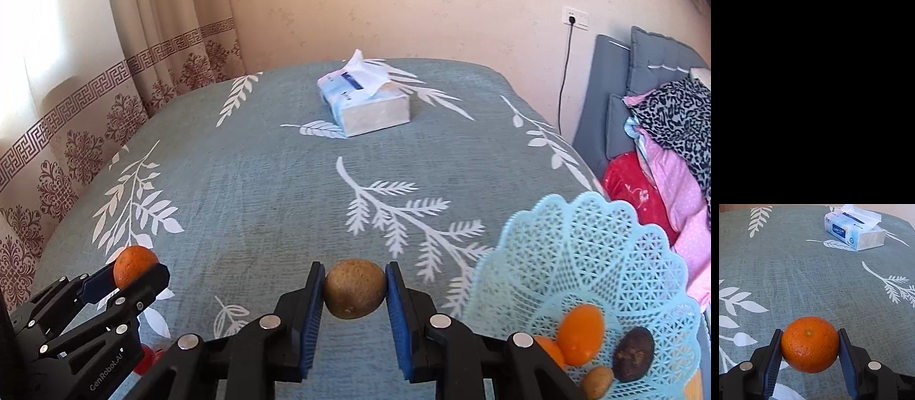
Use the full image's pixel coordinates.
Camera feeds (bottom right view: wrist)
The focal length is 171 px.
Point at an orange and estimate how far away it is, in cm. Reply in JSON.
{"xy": [810, 347], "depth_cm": 9.6}
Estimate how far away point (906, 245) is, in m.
0.388
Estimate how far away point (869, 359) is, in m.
0.086
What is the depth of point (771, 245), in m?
0.334
